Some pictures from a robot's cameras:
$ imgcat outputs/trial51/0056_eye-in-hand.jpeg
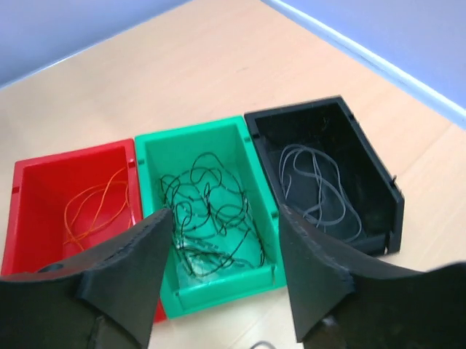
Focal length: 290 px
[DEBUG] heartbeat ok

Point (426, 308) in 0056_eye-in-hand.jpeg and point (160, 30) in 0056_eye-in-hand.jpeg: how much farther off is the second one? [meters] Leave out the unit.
0.490
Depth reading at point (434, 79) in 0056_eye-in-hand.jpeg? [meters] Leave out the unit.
0.435
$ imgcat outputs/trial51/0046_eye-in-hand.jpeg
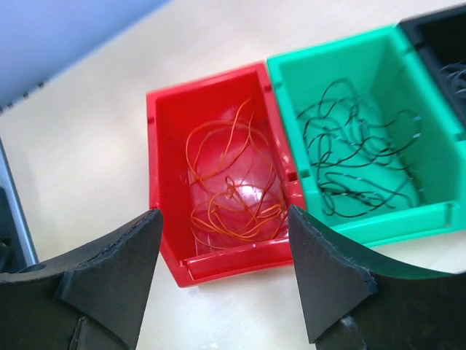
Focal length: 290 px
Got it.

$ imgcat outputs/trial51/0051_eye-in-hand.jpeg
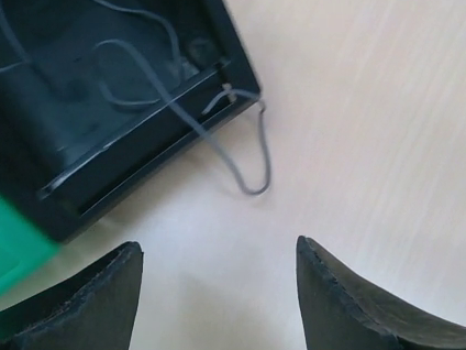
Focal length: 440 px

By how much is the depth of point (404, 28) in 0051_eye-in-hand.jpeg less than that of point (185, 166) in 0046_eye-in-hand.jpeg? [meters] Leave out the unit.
0.057
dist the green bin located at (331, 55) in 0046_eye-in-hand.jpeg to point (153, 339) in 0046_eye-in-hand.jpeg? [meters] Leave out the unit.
0.309
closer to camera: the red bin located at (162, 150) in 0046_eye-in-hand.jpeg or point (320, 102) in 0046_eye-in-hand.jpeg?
red bin located at (162, 150) in 0046_eye-in-hand.jpeg
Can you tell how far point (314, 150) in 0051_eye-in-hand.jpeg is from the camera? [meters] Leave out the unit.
0.236
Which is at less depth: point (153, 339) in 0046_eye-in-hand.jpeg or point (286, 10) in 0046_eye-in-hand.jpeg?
point (153, 339) in 0046_eye-in-hand.jpeg
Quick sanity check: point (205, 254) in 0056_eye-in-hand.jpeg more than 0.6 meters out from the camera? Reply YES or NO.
NO
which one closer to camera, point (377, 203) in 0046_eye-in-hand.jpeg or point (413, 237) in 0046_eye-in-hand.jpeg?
point (413, 237) in 0046_eye-in-hand.jpeg
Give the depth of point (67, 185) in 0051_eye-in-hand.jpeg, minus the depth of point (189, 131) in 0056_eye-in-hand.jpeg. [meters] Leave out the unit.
-0.126
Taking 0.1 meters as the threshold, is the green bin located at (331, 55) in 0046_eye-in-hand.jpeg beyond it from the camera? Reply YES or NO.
YES
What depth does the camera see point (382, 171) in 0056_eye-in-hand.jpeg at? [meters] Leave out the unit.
0.290
